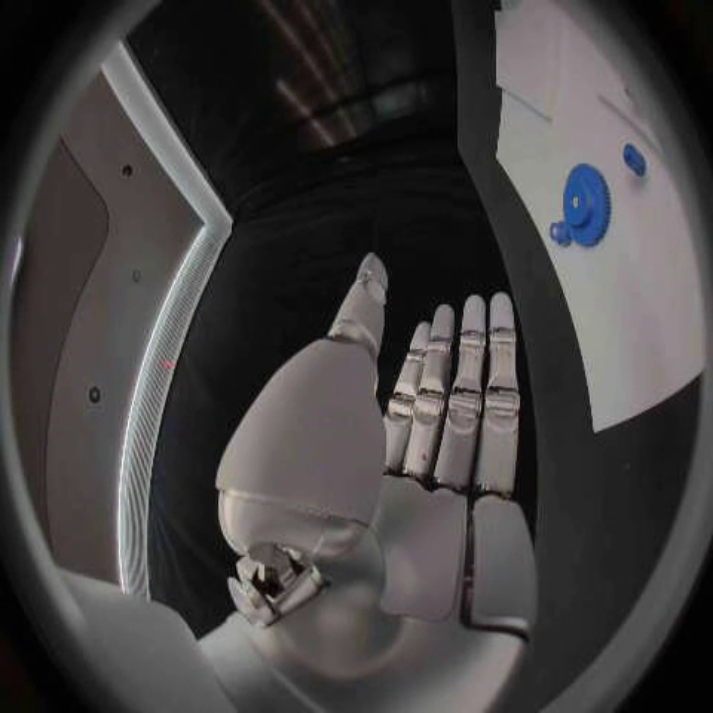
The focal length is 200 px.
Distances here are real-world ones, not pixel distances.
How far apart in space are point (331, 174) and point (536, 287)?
1261 mm

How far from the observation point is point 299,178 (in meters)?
1.12

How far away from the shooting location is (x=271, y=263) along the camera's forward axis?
1.01 meters

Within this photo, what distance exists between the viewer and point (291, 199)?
1.17 meters

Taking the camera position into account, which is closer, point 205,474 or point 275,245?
point 205,474

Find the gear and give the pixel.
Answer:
(584,201)

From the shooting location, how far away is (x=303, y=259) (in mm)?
936

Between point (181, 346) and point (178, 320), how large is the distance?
151 millimetres

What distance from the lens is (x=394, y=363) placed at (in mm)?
652

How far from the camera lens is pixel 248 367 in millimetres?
833

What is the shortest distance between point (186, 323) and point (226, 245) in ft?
1.83

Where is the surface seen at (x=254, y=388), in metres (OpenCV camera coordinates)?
(-0.443, 0.108, 0.788)

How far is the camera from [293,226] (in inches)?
41.60

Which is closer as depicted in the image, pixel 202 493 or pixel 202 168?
pixel 202 493

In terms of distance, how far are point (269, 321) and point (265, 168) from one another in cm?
97.2

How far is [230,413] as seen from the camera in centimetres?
79.0

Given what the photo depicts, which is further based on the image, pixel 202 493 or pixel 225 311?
pixel 225 311

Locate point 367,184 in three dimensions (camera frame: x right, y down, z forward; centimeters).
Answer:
(4.5, -77.2, 98.6)
